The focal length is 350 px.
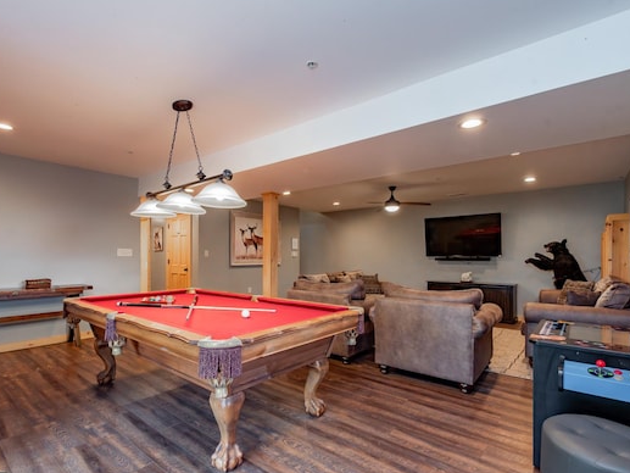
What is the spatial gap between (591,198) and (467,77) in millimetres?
5183

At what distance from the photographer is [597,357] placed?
1747 mm

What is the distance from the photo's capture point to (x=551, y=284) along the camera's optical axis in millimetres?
6245

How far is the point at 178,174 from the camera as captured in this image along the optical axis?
15.4 feet

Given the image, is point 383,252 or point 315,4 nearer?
point 315,4

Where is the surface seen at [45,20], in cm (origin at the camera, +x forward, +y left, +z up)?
(184, 143, 115)

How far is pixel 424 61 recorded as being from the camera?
223 cm

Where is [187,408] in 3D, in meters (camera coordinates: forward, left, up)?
(2.73, 1.02, -1.38)

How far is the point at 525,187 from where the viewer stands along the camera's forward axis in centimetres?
609

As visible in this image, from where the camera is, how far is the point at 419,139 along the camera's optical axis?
9.14 feet

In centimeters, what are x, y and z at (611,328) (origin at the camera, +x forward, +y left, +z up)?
(224, -192, -60)

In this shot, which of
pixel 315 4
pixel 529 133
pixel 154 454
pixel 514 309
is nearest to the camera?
pixel 315 4

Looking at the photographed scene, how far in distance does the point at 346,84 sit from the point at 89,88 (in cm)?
191

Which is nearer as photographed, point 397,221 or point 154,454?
point 154,454

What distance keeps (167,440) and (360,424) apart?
1320 millimetres

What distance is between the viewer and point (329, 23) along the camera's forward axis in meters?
1.87

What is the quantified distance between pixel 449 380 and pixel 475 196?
15.6ft

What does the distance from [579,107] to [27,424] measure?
4319 millimetres

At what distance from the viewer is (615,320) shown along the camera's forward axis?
3.02 m

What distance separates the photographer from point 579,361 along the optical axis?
1795 millimetres

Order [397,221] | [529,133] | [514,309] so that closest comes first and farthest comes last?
[529,133] < [514,309] < [397,221]

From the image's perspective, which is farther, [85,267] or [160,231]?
[160,231]

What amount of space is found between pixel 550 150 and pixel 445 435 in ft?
10.9
